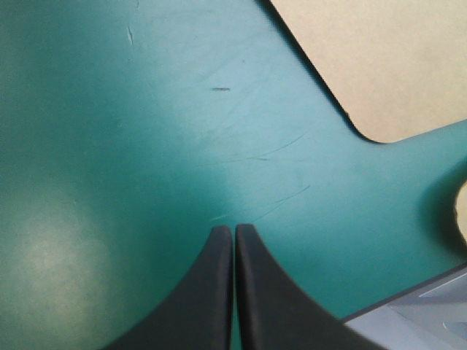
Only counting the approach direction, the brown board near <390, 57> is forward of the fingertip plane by 94 millimeters.
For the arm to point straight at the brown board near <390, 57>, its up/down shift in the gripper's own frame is 53 millimeters up.
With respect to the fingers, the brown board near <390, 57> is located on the right.
